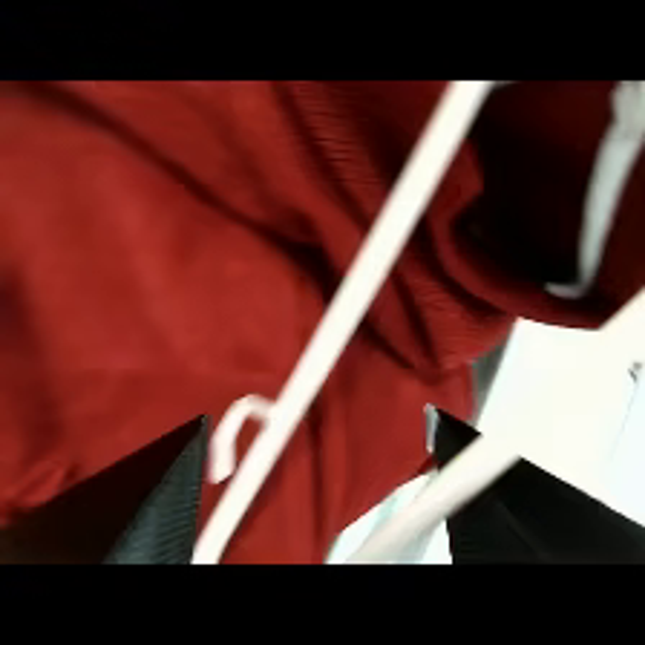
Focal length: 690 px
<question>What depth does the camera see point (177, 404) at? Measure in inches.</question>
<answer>8.9 in</answer>
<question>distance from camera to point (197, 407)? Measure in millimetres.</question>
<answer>227 mm</answer>
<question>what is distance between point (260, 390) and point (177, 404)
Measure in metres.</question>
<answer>0.028 m</answer>
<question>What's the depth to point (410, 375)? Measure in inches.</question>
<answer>10.3 in</answer>
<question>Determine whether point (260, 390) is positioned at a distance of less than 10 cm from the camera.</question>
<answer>No</answer>
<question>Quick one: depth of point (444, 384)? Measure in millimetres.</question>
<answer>273 mm</answer>
